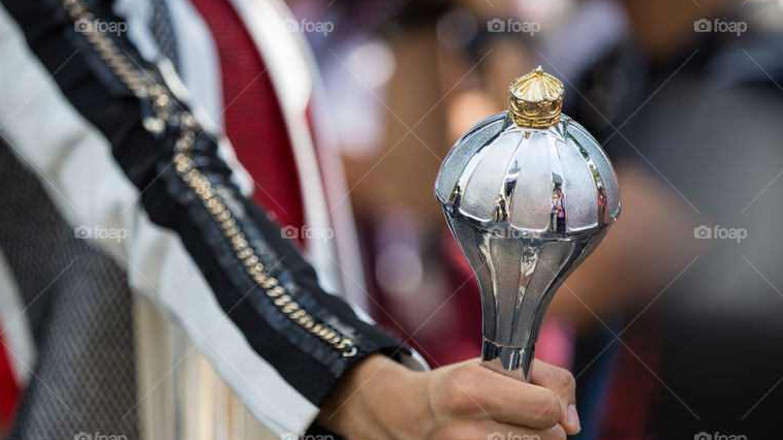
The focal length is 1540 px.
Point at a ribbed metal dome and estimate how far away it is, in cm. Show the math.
Location: (524, 219)
Edges: (507, 370), (536, 128)
Apparent span = sqrt((536 - 507)^2 + (370 - 128)^2) = 244 px
Physical span ≈ 12.2 cm
Depth = focal length * physical span / apparent span = 1540 * 12.2 / 244 = 77.0 cm
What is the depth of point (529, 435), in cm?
82.0
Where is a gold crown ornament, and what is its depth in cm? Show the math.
Location: (535, 99)
Edges: (523, 127), (547, 73)
Apparent span = sqrt((547 - 523)^2 + (127 - 73)^2) = 59 px
Physical span ≈ 3.0 cm
Depth = focal length * physical span / apparent span = 1540 * 3.0 / 59 = 78.3 cm
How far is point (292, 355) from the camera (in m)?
0.93
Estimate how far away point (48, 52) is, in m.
1.04
